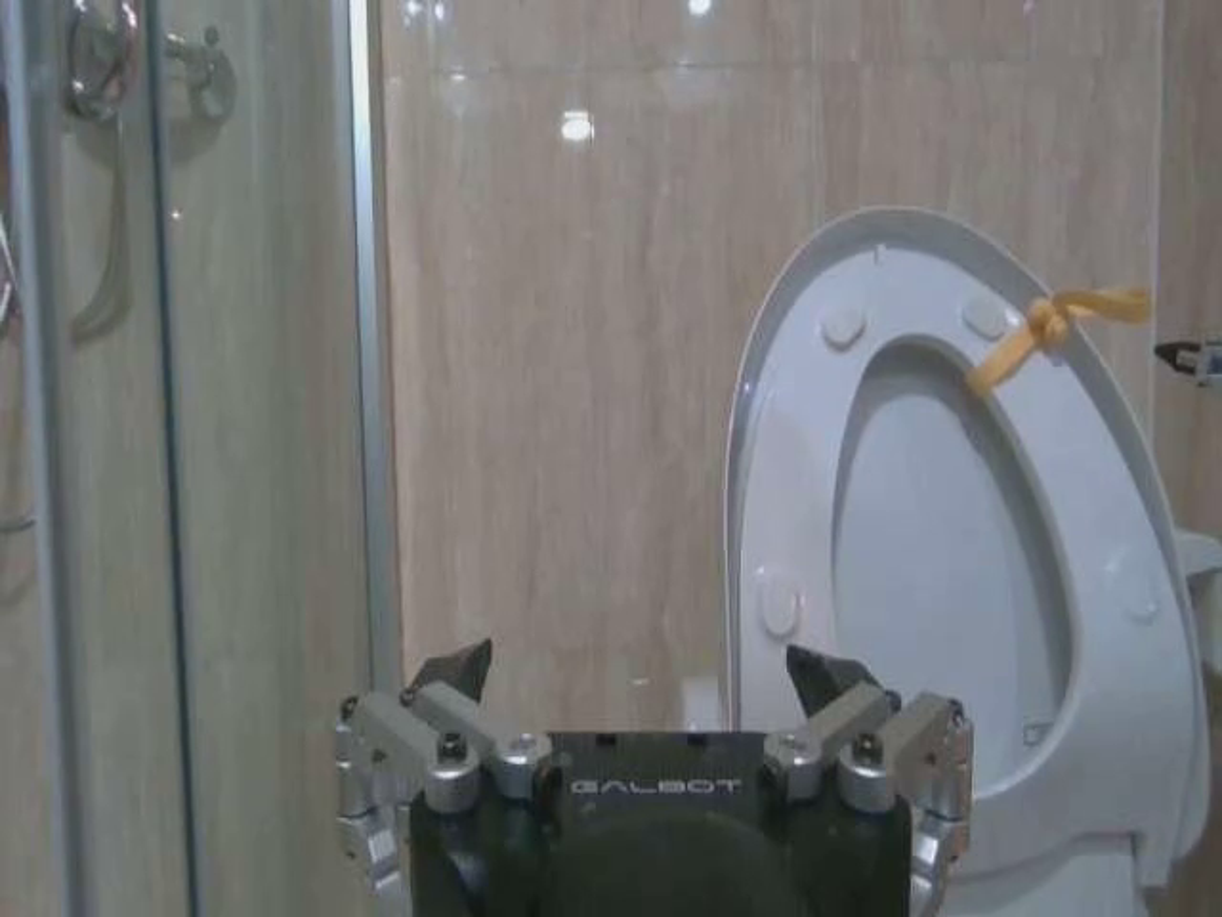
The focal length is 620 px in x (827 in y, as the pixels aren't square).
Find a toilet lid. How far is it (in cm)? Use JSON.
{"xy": [944, 535], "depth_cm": 58.0}
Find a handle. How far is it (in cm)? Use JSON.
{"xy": [104, 48], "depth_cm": 41.5}
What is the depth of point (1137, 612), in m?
0.497
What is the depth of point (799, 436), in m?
0.556
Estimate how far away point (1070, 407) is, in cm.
54.9
